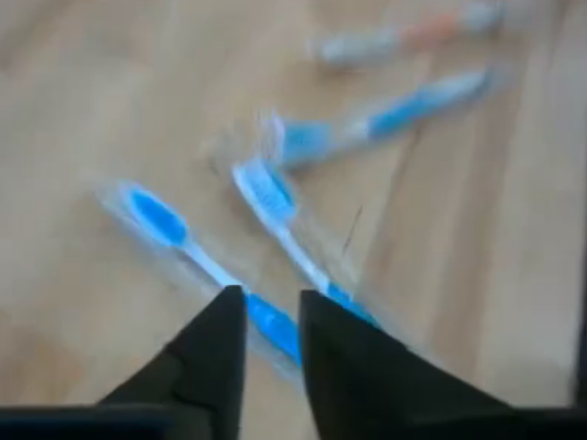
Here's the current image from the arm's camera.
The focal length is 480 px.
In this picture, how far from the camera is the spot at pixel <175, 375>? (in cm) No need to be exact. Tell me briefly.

6 cm, roughly.

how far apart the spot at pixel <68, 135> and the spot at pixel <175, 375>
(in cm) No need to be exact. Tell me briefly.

About 16 cm apart.

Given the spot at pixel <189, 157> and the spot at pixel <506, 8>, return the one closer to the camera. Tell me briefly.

The spot at pixel <189, 157> is closer to the camera.

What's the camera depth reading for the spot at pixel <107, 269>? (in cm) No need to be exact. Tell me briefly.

Approximately 18 cm.

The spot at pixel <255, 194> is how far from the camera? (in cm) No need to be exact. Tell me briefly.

It's 23 cm away.

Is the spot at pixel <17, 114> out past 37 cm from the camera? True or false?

false

